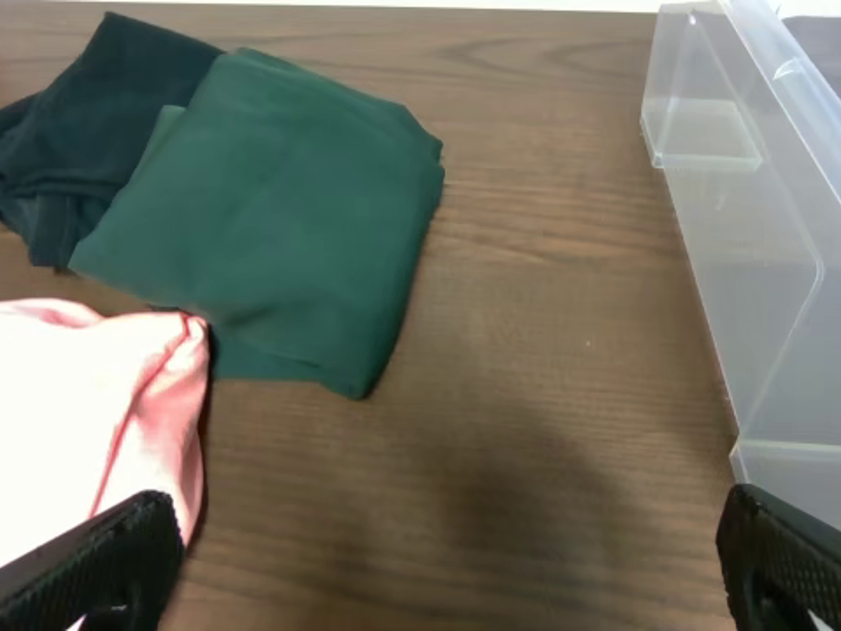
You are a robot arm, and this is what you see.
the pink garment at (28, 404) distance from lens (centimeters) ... 19.8
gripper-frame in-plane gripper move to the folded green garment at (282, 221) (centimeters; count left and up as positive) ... (6.5, 0.2)
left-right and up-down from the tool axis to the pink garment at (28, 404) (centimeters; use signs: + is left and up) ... (14.2, -4.2)
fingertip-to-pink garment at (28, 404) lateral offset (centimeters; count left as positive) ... 14.2
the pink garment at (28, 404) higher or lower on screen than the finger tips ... higher
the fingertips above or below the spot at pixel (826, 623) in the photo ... above
